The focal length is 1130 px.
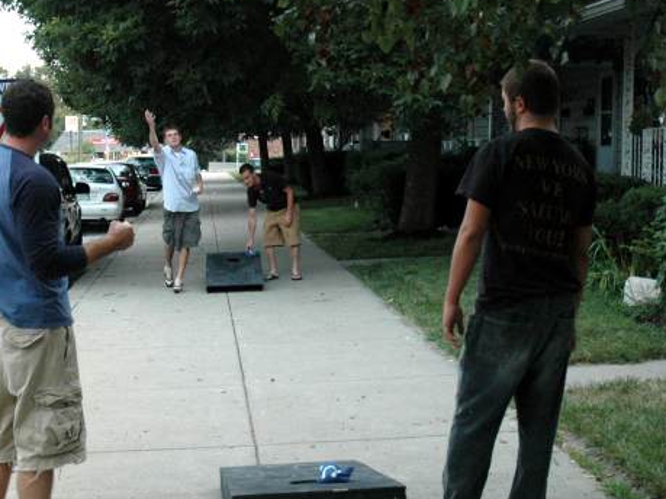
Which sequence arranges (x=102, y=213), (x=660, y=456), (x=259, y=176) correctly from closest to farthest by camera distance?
(x=660, y=456) < (x=259, y=176) < (x=102, y=213)

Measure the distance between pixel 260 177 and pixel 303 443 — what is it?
24.9 feet

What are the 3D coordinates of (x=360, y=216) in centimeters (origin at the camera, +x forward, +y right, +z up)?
(2497, 60, 72)

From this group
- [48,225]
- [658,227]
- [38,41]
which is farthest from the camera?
[38,41]

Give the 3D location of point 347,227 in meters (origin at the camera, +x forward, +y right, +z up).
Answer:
(22.38, 0.28, 0.44)

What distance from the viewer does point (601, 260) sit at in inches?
499

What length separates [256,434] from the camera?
666cm

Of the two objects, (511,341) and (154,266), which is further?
(154,266)

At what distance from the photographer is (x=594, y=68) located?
66.9 feet

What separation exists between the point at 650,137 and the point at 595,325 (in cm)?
730

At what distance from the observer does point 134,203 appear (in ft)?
99.5

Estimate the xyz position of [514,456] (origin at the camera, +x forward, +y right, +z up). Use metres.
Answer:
(6.14, 0.99, -1.12)

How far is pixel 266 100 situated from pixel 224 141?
663 cm

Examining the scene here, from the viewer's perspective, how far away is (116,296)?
42.5 ft

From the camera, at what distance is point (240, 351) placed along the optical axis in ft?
30.6

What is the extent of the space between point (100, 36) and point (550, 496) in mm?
9636

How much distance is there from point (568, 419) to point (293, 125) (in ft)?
58.6

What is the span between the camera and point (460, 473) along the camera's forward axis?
452 centimetres

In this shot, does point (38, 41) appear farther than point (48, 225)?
Yes

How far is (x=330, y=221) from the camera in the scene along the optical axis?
24564 mm

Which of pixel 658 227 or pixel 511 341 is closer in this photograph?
pixel 511 341

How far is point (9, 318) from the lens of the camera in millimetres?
4262

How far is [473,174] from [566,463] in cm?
229
